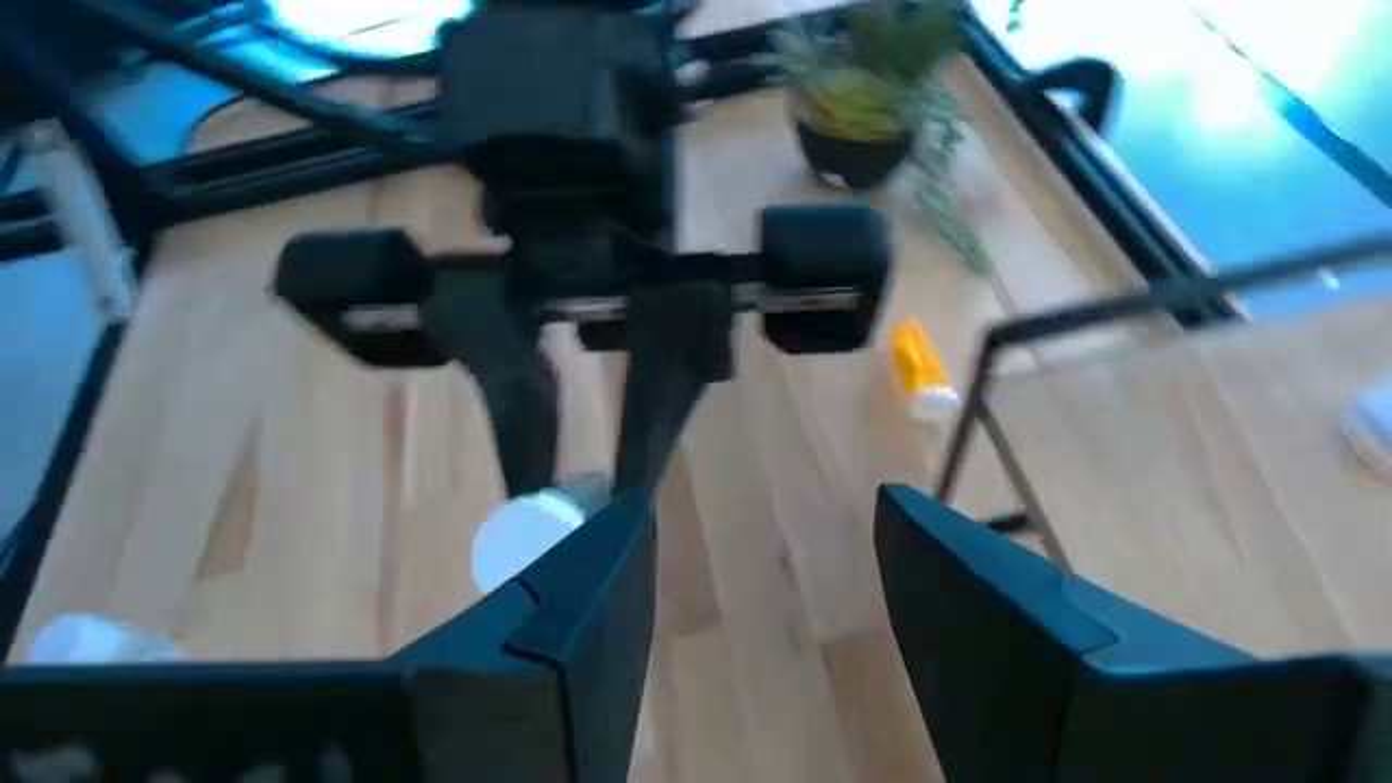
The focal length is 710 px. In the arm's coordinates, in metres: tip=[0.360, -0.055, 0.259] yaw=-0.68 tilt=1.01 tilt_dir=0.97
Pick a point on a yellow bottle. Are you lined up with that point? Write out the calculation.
Yellow bottle: pixel (921, 373)
Going straight down, the gripper lands: below the picture
Offset right in the picture ≈ 0.087 m
Offset up in the picture ≈ 0.215 m
Picture right, in the arm's axes = (cos(yaw), sin(yaw)) = (cos(-0.68), sin(-0.68)) = (0.778, -0.629)
Picture up, in the arm's axes = (-sin(yaw), cos(yaw)) = (0.629, 0.778)
Move = offset right × picture right + offset up × picture up = 0.087 × (0.778, -0.629) + 0.215 × (0.629, 0.778) = (0.203, 0.113) m
Goal = tip + move = (0.360, -0.055) + (0.203, 0.113) = (0.563, 0.058) m
Distance to move = √(0.203² + 0.113²) = 0.232 m
Lined up (within 0.02 m)? 0.232 ≥ 0.02, so no
